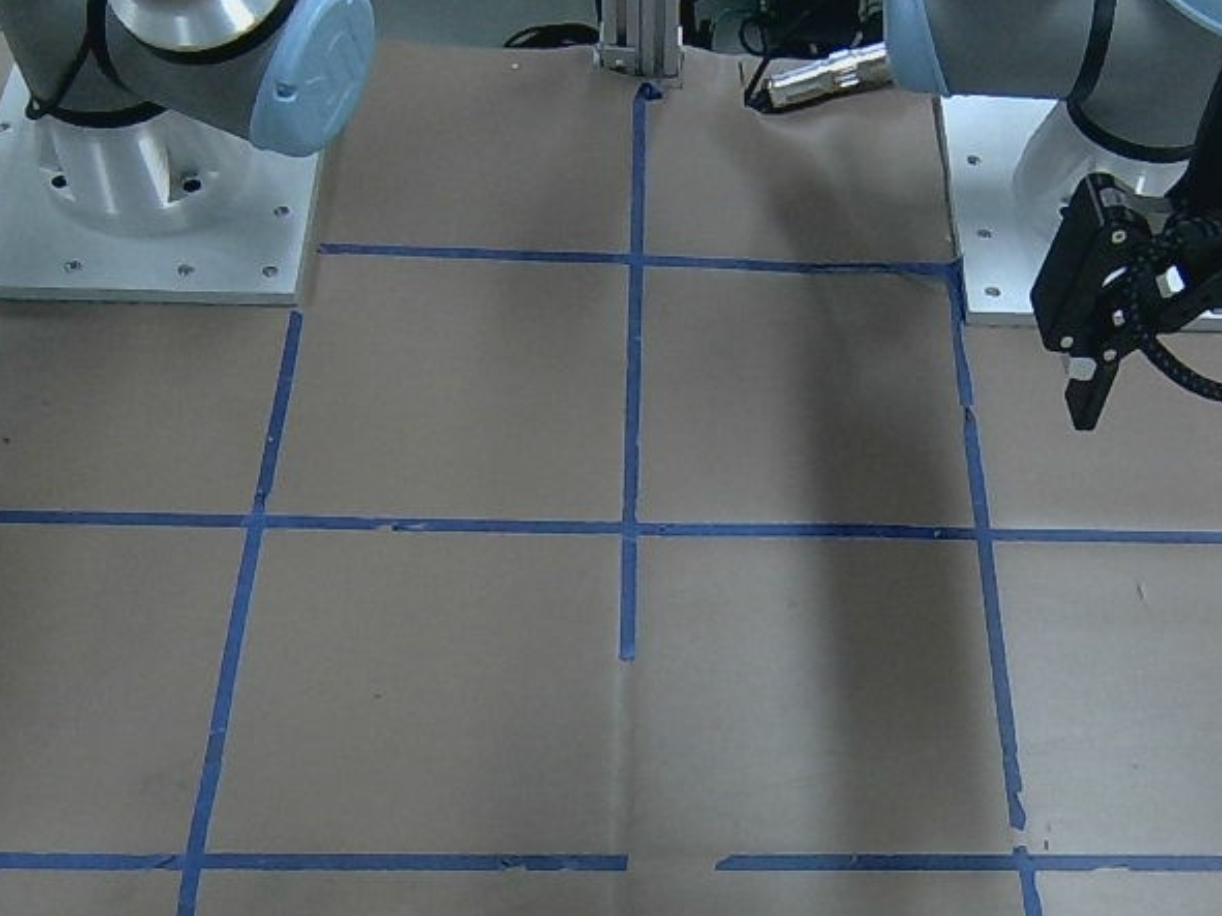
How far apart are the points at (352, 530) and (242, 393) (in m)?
0.146
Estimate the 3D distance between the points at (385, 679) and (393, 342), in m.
0.278
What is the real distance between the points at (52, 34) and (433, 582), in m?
0.424
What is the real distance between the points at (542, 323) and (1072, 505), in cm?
40.2
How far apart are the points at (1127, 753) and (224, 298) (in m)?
0.711
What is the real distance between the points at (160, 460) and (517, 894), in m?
0.409
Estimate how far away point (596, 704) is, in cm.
90.3
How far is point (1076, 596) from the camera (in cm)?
95.4
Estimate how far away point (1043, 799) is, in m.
0.886
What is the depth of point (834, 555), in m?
0.969
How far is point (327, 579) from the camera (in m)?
0.940
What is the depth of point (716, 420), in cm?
102.4
